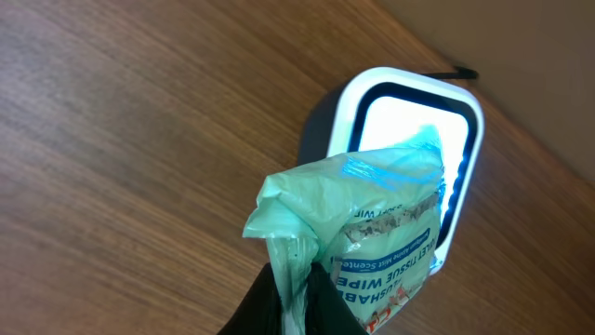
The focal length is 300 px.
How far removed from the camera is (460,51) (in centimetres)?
26.7

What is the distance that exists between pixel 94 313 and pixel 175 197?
78 millimetres

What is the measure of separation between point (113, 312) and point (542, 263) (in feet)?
1.20

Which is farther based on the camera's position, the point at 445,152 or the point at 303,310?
the point at 445,152

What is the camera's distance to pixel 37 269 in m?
0.17

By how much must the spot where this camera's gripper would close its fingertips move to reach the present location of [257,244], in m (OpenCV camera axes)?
(-0.025, 0.018, 0.109)

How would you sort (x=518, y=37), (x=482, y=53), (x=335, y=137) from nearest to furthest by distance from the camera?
(x=335, y=137)
(x=518, y=37)
(x=482, y=53)

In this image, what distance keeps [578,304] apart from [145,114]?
1.404 feet

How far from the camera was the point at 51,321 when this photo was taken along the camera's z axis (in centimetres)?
16.4

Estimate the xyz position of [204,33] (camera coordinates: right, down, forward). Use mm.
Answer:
(-63, -93, 209)

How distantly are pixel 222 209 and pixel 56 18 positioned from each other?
0.15 metres

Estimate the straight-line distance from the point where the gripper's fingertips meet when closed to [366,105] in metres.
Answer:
0.09

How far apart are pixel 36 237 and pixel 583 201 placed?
477 mm

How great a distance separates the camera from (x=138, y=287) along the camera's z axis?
179mm

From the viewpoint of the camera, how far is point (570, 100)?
0.831 feet

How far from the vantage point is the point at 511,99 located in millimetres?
282

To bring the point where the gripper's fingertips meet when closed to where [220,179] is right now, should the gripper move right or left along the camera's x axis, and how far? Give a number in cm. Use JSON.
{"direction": "left", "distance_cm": 4.9}

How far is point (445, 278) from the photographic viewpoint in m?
0.25

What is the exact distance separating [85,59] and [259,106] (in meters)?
0.11

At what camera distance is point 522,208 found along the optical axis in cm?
28.9

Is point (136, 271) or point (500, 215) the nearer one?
point (136, 271)

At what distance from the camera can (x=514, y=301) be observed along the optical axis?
0.895 feet

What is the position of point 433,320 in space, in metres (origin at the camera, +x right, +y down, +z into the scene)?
(0.113, 0.125, 0.243)

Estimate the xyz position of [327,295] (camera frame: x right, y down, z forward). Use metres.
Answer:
(0.008, 0.030, 0.070)

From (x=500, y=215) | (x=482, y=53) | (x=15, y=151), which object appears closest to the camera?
(x=15, y=151)

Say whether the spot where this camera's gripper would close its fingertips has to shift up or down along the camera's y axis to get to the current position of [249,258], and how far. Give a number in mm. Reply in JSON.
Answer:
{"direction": "down", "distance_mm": 26}
